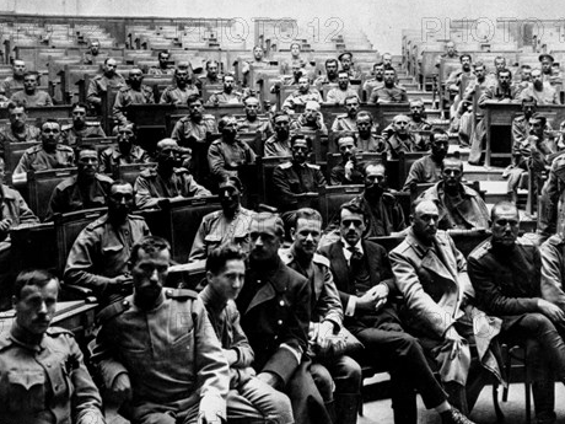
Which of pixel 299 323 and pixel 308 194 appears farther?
pixel 308 194

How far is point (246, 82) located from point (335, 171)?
4407mm

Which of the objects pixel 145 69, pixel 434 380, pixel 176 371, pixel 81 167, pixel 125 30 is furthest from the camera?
pixel 125 30

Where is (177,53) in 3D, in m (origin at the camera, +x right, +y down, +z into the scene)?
(-1.52, -2.30, 10.88)

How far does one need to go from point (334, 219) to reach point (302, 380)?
1.94m

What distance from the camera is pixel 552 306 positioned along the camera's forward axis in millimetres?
3427

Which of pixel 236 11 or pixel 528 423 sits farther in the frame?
pixel 236 11

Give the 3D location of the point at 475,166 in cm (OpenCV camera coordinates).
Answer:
(207, -49, 801)

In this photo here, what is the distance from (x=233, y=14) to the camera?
1485cm

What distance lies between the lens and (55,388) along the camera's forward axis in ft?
8.07

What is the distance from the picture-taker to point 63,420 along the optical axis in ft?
8.14

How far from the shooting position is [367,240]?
379 cm

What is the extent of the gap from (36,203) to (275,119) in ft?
7.64

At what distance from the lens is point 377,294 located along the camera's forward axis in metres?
3.49

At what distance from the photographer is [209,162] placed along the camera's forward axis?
20.3 ft

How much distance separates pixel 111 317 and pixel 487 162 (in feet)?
19.4

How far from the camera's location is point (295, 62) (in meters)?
10.4

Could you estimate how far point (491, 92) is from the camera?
869 cm

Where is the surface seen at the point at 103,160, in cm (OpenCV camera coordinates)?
(-145, -42, 611)

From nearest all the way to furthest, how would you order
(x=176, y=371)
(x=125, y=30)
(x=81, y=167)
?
(x=176, y=371) → (x=81, y=167) → (x=125, y=30)

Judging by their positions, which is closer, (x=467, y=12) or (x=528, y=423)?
(x=528, y=423)

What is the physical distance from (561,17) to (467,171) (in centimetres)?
819

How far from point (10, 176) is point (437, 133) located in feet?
10.6
